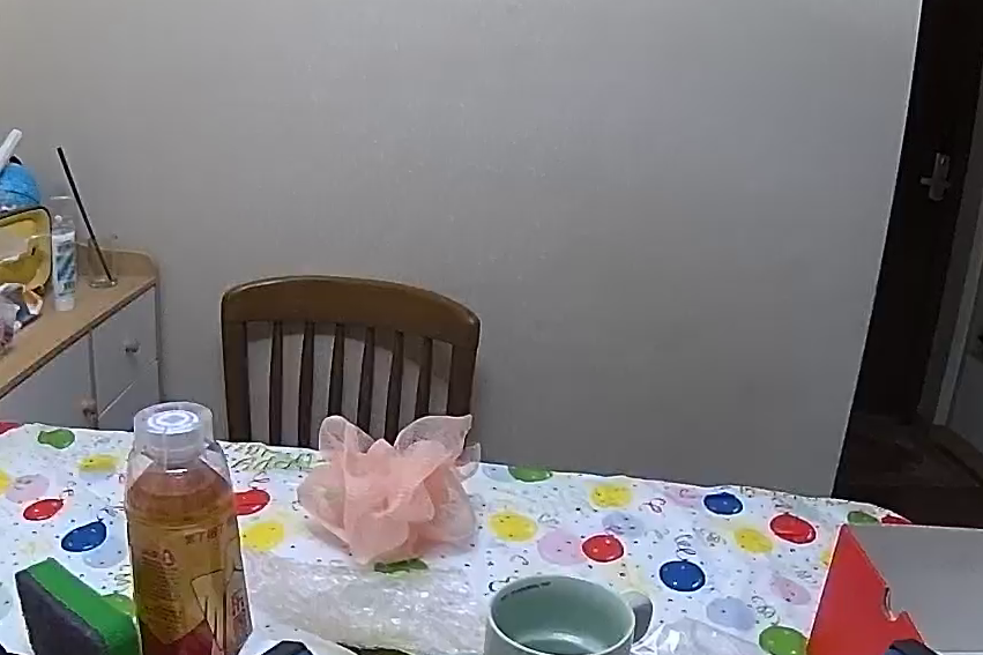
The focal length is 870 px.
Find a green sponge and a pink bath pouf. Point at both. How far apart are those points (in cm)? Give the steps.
Green sponge: at (72, 622), depth: about 41.9 cm
Pink bath pouf: at (389, 500), depth: about 63.4 cm
Offset across the image: about 15.4 cm
Depth offset = 63.4 - 41.9 = 21.5 cm
Straight-line distance = sqrt(offset across the image^2 + depth offset^2) = sqrt(15.4^2 + 21.5^2) = 26.4 cm
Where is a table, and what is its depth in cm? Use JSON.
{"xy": [643, 518], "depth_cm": 77.8}
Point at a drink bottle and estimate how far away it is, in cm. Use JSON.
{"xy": [184, 552], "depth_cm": 41.4}
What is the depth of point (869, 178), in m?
1.443
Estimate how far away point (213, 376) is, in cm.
140.6
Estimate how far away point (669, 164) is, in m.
1.390
